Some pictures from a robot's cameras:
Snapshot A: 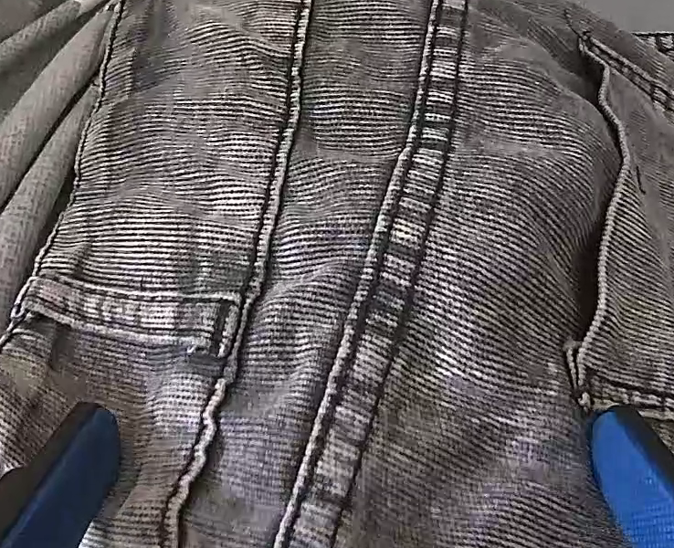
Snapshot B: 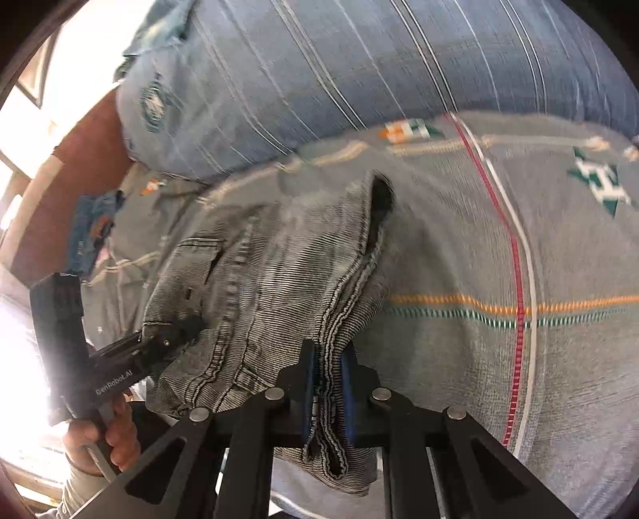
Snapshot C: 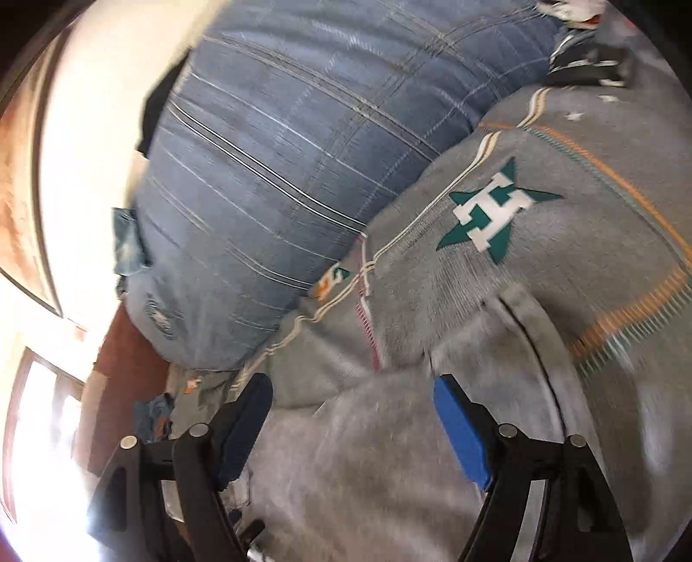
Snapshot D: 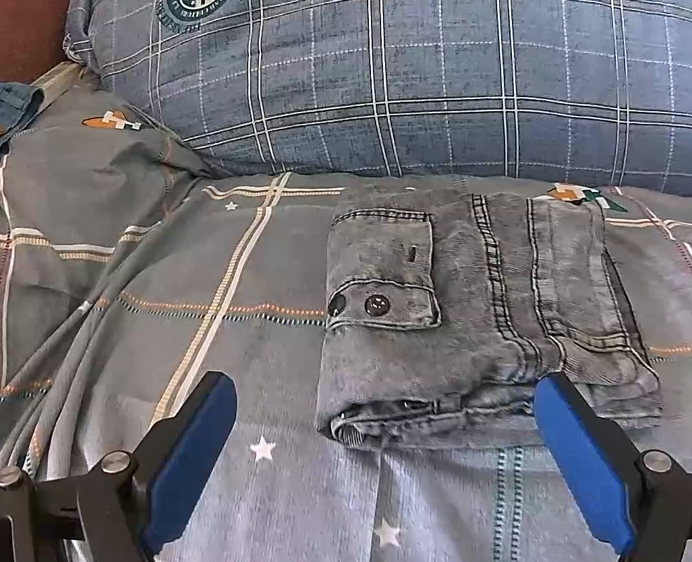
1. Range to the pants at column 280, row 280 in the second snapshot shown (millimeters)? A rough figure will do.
roughly 155 mm
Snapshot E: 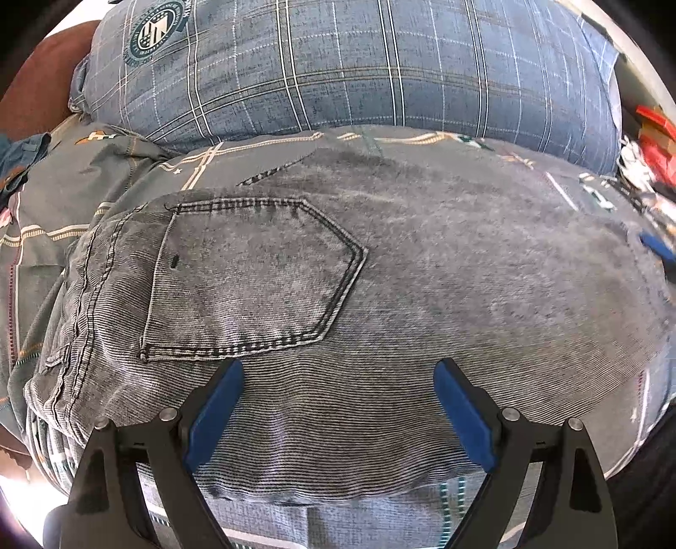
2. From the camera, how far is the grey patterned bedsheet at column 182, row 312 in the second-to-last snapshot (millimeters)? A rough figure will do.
roughly 312 mm
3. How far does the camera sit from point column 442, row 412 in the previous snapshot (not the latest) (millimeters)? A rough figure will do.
roughly 212 mm
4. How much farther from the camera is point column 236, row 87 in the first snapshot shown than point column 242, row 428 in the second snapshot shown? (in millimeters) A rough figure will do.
71 mm
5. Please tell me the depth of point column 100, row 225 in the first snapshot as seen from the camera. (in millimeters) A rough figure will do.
roughly 129 mm
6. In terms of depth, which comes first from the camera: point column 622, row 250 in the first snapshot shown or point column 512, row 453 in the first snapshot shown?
point column 512, row 453 in the first snapshot shown
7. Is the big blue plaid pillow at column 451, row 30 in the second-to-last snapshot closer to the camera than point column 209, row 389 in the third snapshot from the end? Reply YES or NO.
YES
